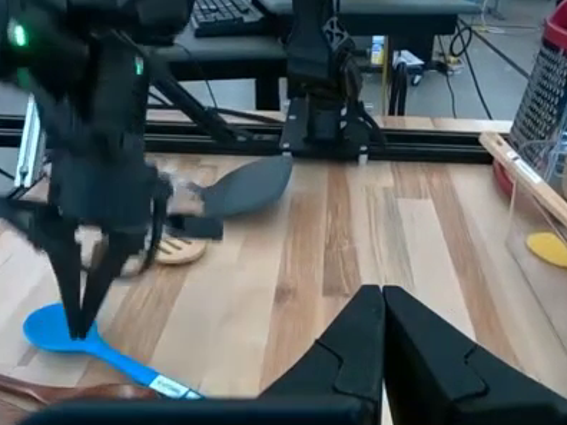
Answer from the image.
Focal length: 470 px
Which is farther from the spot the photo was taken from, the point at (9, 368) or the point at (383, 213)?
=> It's the point at (383, 213).
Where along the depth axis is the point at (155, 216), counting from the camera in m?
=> I'd estimate 0.335 metres.
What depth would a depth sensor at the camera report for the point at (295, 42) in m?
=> Approximately 0.581 metres.
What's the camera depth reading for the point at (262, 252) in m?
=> The camera is 0.486 metres from the point at (262, 252).
